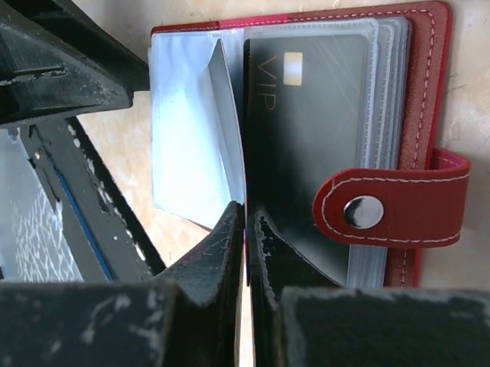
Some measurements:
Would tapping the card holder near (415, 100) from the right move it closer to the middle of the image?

yes

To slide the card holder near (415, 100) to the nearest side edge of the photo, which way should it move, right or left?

right

